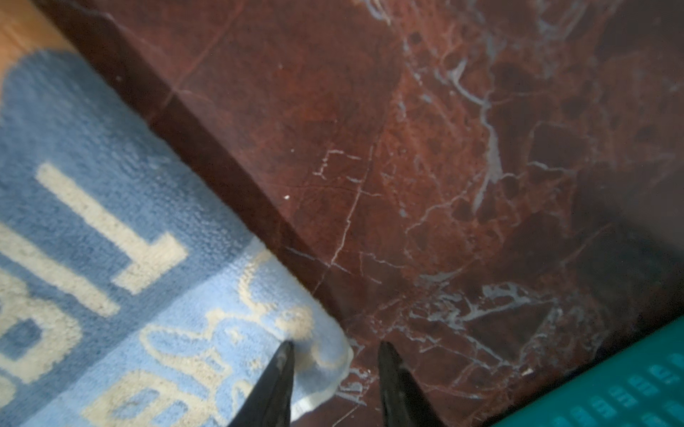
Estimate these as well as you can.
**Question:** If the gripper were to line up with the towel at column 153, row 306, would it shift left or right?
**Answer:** left

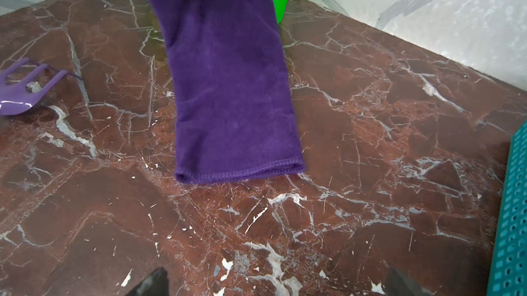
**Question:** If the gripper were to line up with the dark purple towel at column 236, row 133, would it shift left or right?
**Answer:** left

